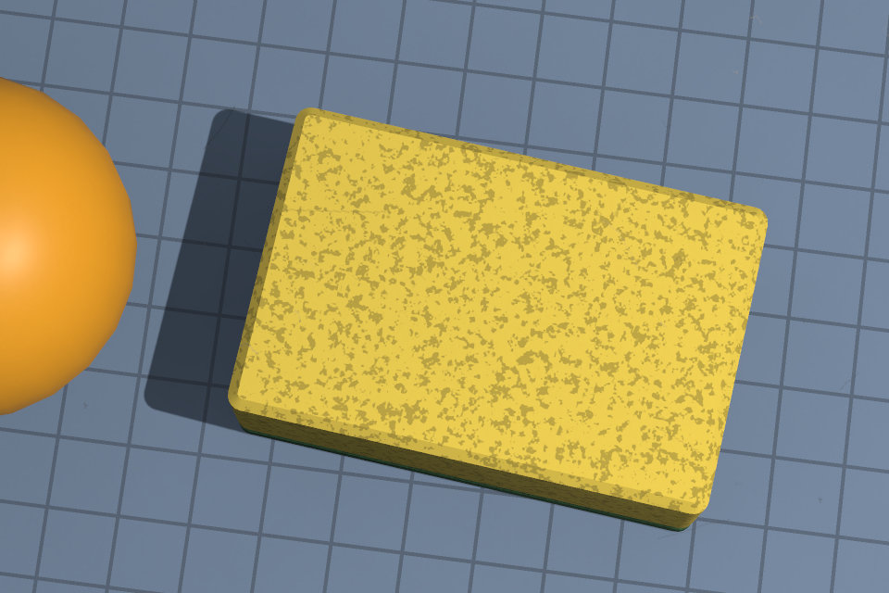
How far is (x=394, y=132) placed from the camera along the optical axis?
0.545 meters

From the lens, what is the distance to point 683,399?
0.535 meters

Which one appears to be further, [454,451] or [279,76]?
[279,76]

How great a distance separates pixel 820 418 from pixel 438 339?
0.088 meters

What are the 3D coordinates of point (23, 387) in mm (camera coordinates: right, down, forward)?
(-81, 17, 531)

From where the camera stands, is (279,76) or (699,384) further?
(279,76)

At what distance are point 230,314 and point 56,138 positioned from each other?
0.065 metres

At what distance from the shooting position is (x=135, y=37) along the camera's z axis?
23.07 inches

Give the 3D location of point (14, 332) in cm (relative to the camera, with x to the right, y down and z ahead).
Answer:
(-8.1, 0.7, 52.0)

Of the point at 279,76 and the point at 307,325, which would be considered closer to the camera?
the point at 307,325

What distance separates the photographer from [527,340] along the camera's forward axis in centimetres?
53.7

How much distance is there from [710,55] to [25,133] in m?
0.150

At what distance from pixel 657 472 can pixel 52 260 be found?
0.122 metres

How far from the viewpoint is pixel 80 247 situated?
52.4 cm

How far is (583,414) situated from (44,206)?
0.361 feet

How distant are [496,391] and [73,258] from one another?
0.278ft

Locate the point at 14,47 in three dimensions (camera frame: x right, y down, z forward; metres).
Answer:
(-0.091, -0.052, 0.585)

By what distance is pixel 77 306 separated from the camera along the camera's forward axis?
0.526 meters

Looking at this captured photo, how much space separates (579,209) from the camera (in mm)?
542

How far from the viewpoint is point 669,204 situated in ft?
1.780

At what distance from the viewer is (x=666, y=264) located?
0.540 m
